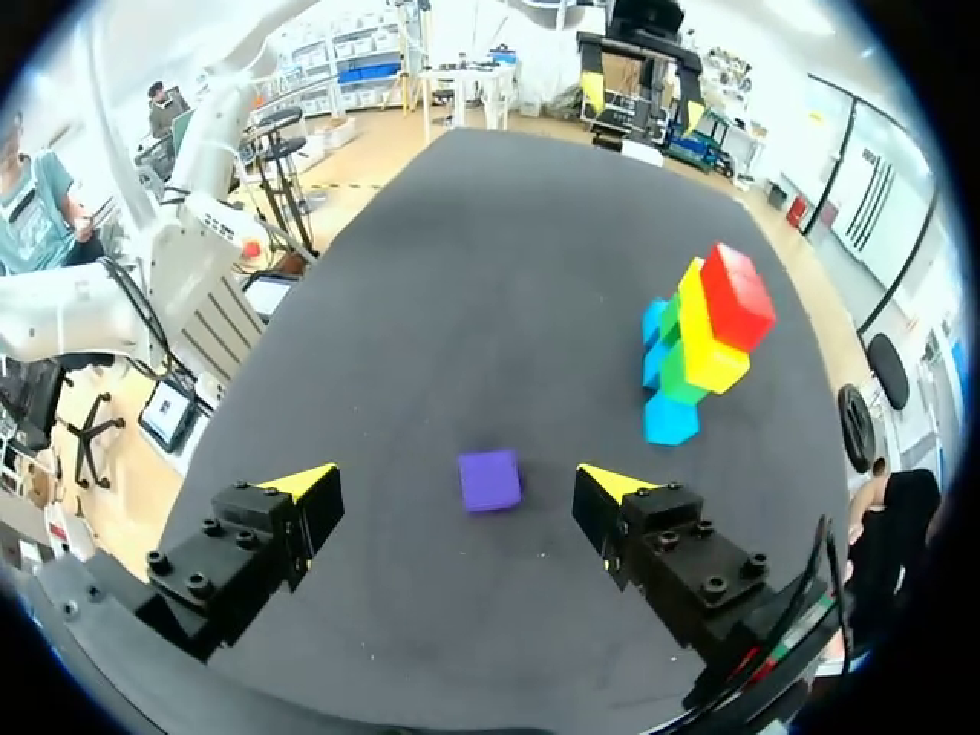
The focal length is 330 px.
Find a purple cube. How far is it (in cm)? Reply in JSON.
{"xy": [490, 480], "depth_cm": 16.1}
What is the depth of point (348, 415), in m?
0.21
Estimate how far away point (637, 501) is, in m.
0.07
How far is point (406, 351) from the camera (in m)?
0.24
